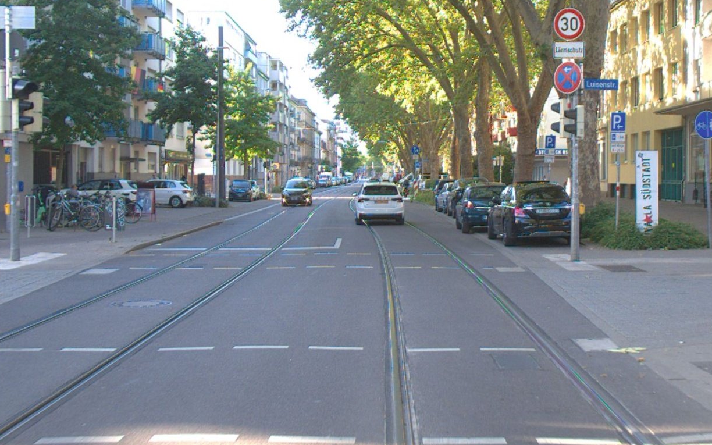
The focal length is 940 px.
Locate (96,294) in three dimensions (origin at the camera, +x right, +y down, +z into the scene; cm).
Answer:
(-355, 93, 1315)

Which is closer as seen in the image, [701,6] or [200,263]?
[200,263]

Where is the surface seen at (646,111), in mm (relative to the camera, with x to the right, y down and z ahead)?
(17478, -6348, 55490)

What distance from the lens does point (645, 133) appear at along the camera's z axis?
186ft

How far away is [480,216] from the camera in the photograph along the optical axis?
90.9 ft

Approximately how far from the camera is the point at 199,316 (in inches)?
438

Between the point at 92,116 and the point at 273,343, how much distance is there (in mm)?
26775

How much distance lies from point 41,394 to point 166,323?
3.47 meters

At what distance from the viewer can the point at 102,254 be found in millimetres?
20033

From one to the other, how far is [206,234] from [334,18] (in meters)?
32.2

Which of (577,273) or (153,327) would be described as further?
(577,273)

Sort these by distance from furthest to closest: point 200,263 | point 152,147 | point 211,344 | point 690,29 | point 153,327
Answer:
point 152,147, point 690,29, point 200,263, point 153,327, point 211,344

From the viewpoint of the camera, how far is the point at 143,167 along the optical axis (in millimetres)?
63462

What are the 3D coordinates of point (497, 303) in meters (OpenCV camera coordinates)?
(1.79, 0.98, 11.87)

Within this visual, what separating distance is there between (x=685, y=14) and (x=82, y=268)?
39.8 m

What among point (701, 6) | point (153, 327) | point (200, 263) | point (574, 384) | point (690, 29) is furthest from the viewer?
point (690, 29)

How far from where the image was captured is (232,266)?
56.2 feet

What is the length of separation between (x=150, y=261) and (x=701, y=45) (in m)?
34.5

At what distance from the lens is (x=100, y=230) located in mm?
27663

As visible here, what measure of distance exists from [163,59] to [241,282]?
2028 inches

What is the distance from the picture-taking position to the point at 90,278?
50.8ft

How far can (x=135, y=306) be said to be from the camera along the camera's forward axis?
12.0 meters
